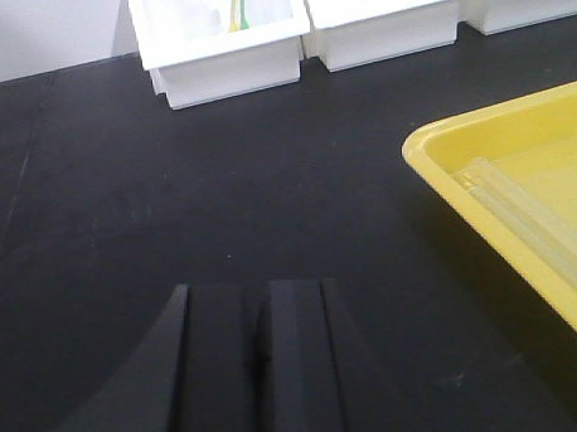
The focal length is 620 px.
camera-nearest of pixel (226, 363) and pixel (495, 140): Pixel (226, 363)
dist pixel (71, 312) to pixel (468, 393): 22.3 centimetres
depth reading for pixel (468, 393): 28.6 centimetres
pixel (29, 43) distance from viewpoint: 70.4 centimetres
